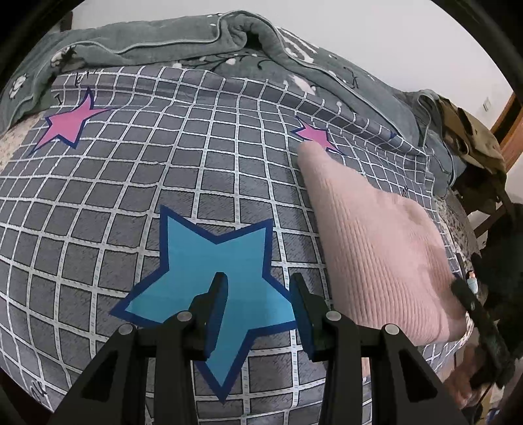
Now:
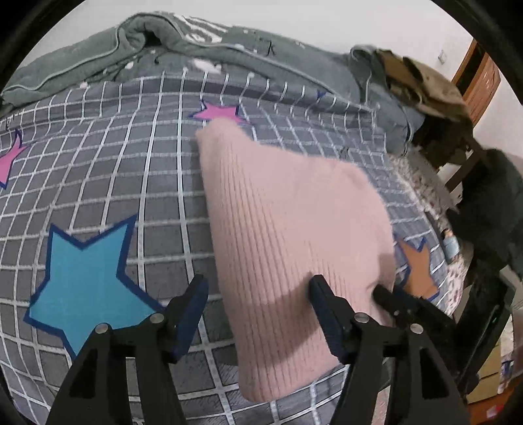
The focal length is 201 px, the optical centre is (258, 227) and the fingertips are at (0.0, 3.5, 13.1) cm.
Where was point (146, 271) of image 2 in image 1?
[290, 275]
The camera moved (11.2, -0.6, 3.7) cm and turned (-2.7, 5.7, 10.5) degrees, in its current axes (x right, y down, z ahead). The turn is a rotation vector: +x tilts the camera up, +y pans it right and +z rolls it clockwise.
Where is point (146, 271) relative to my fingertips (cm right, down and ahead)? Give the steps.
In image 1: (290, 275)
Lens distortion: too large to triangulate
Depth by eye ≈ 14.7 cm
Right of the camera ≈ -9.4 cm
Down from the camera ≈ 3.7 cm
Offset = (right, down, depth) - fingertips = (-9.4, 3.7, 14.7) - (0.0, 3.5, 13.1) = (-9.4, 0.2, 1.6) cm
Would closing now pinch that exact spot? no
